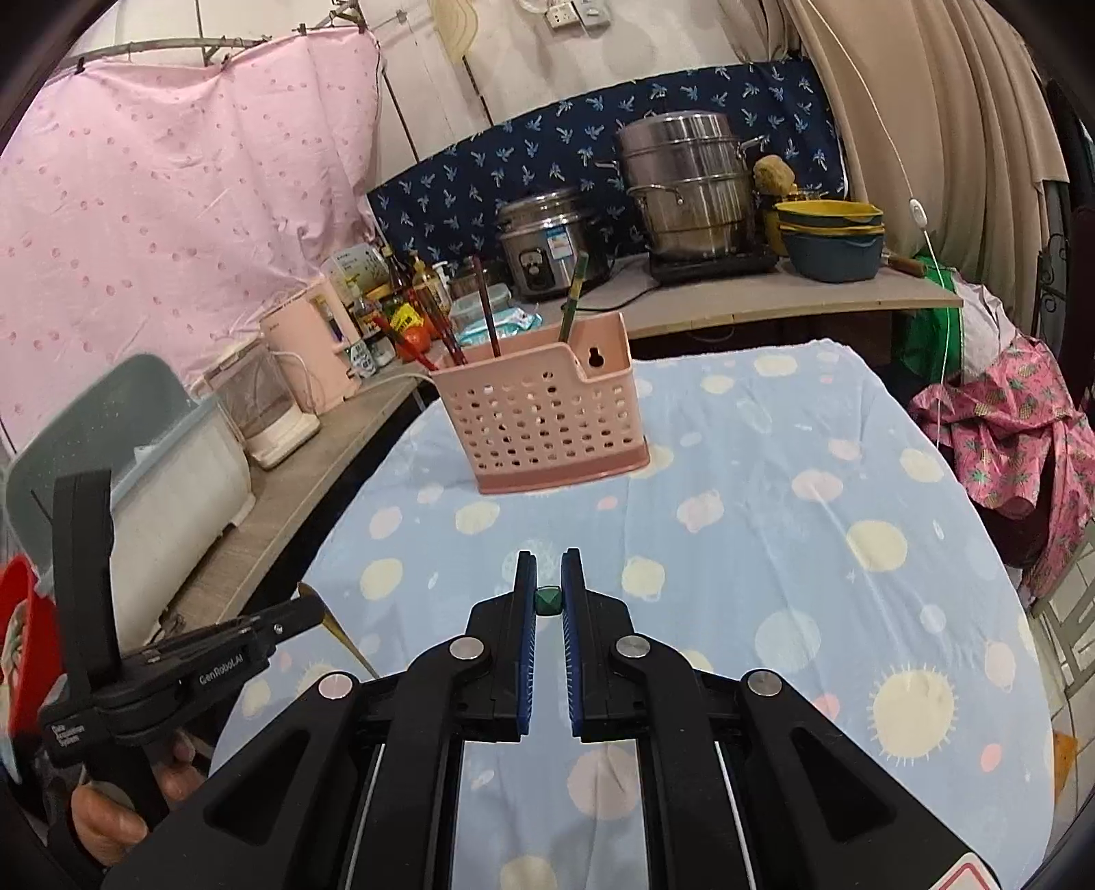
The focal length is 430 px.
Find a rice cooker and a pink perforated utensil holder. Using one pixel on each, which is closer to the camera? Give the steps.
Rice cooker: at (548, 240), depth ~ 87.6 cm
Pink perforated utensil holder: at (548, 425), depth ~ 39.7 cm
Depths: 39.7 < 87.6
Closer: pink perforated utensil holder
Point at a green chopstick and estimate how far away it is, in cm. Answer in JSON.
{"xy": [549, 601], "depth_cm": 11.9}
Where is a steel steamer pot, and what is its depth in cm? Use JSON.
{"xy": [692, 185], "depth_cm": 65.9}
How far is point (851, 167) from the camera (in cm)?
67.8
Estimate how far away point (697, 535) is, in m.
0.33
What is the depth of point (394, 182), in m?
1.08
